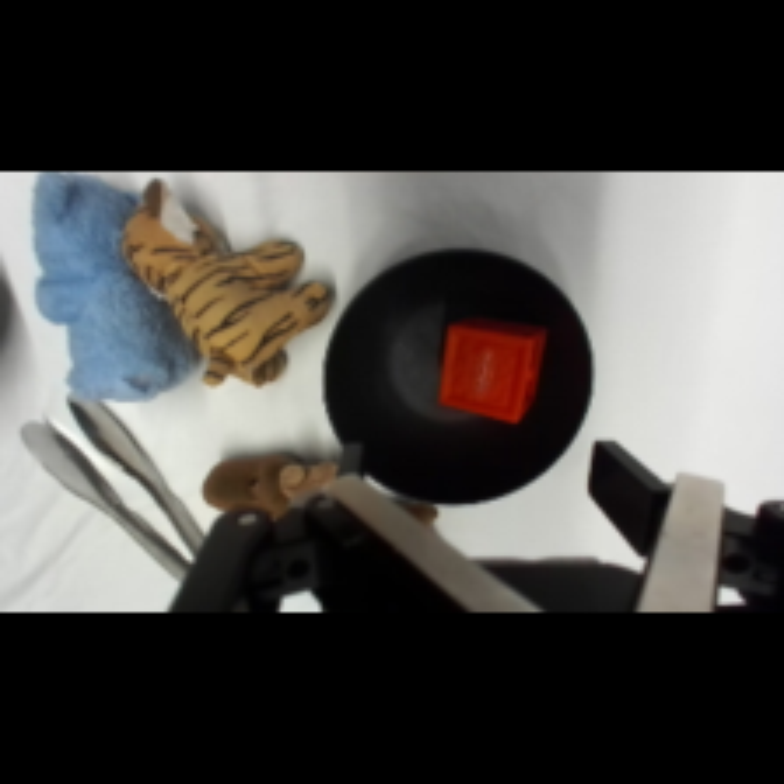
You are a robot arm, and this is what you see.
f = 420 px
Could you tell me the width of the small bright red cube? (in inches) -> I'd put it at 2.4 inches.
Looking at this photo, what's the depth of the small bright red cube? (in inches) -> Roughly 11.2 inches from the viewpoint.
